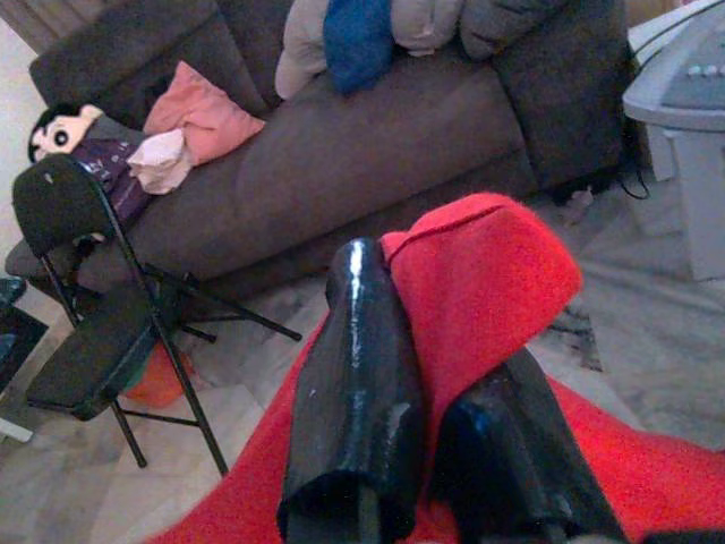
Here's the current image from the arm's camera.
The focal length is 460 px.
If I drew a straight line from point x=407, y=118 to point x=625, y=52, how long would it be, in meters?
0.420 meters
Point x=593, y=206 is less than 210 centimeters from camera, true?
Yep
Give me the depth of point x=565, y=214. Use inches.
41.8 inches
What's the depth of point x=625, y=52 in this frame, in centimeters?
84.3 centimeters
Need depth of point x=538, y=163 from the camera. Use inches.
39.5 inches
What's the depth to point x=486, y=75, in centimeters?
89.2 centimeters
